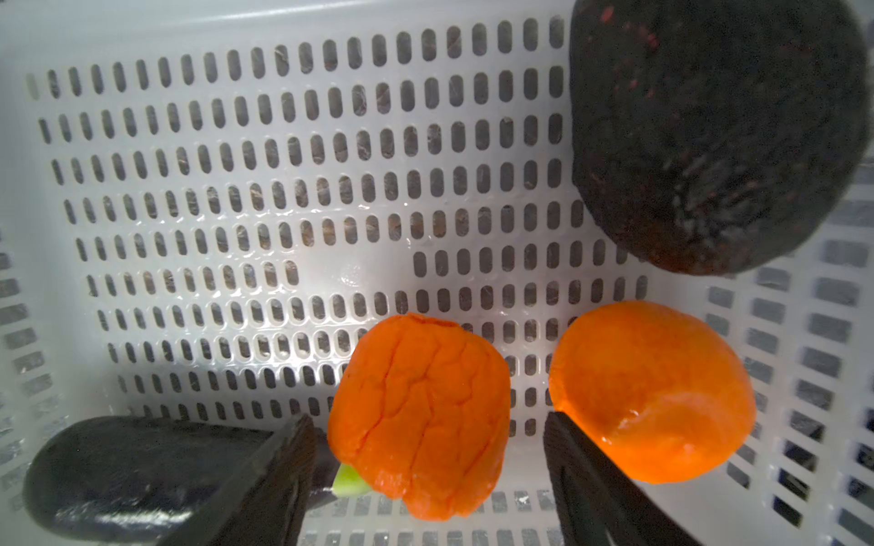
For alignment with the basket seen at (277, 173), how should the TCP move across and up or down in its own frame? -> 0.064 meters left, 0.060 meters up
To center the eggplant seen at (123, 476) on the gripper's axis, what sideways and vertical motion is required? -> 0.119 meters left, 0.037 meters down
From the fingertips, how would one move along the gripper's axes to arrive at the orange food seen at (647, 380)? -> 0.068 meters right, 0.015 meters up, 0.006 meters forward
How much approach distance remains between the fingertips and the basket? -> 0.073 meters
